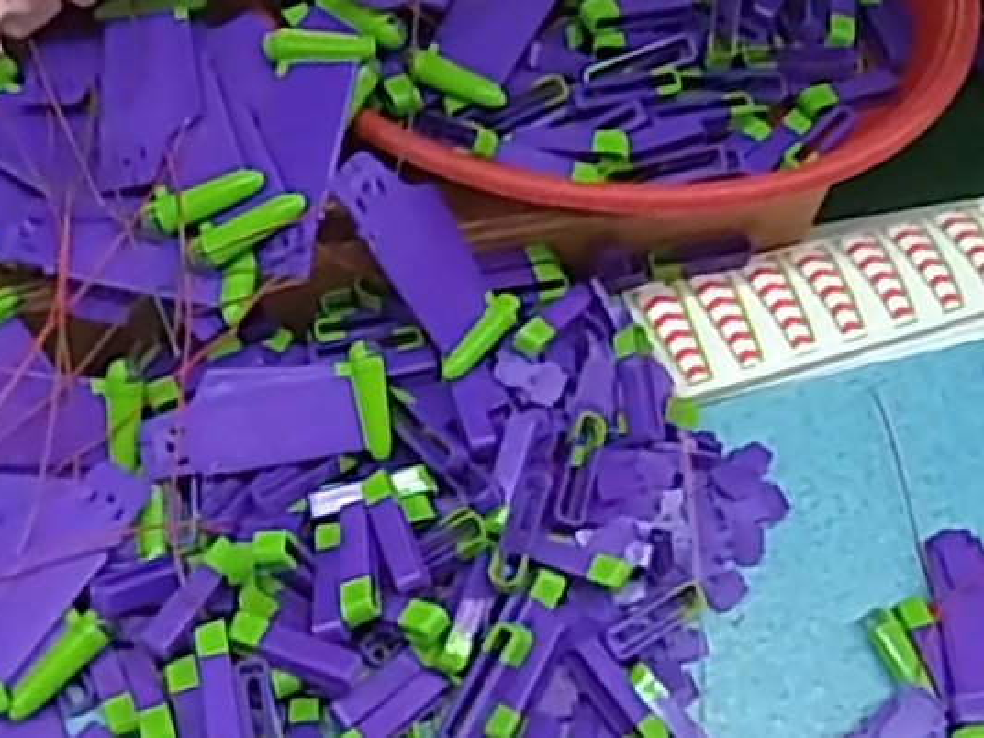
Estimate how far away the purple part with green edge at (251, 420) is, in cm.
45.0
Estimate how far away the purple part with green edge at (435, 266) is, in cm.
45.4
